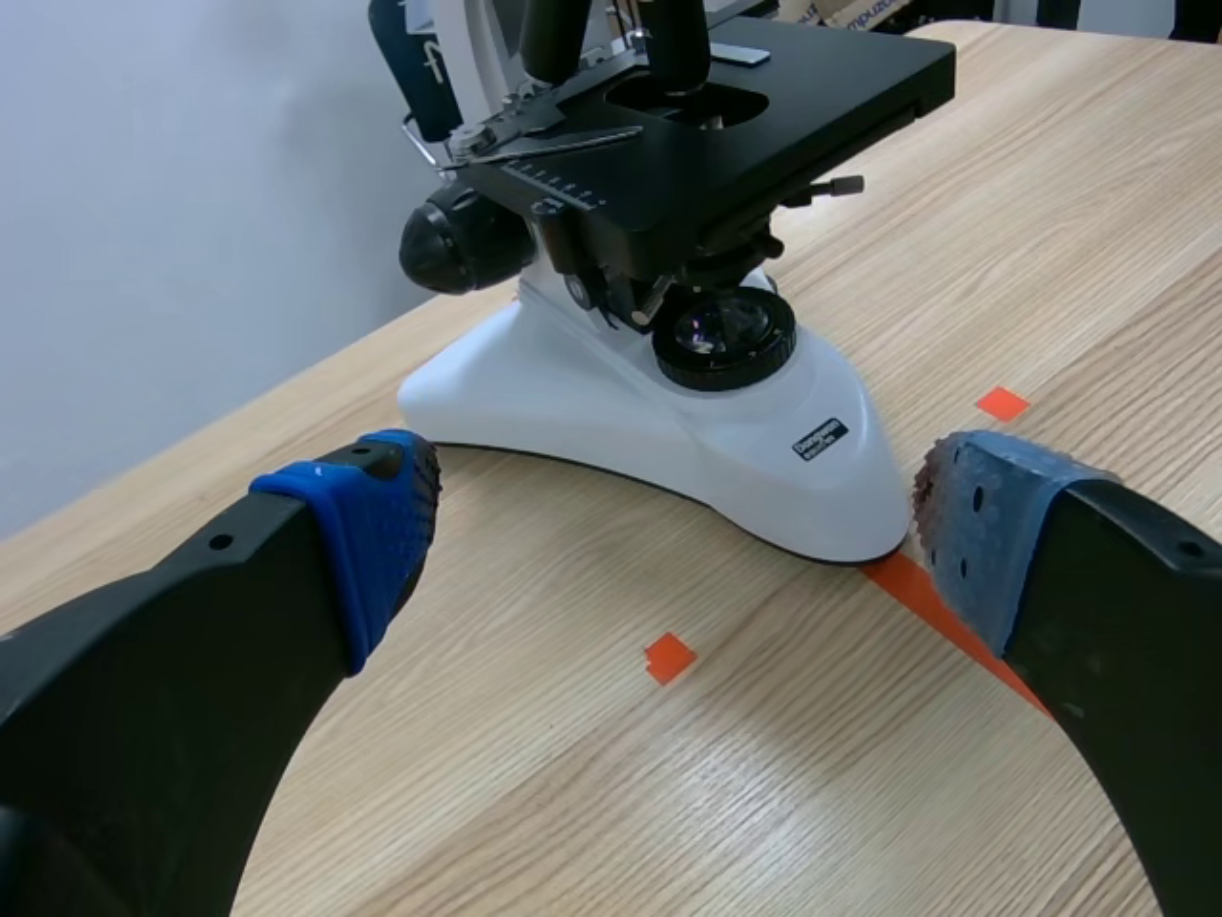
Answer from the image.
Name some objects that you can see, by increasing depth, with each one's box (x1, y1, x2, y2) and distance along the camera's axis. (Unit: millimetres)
1. white and black microscope: [399, 0, 955, 564]; 234 mm
2. orange tape: [863, 554, 1046, 713]; 326 mm
3. orange tape: [645, 632, 697, 686]; 328 mm
4. orange tape: [978, 386, 1031, 422]; 380 mm

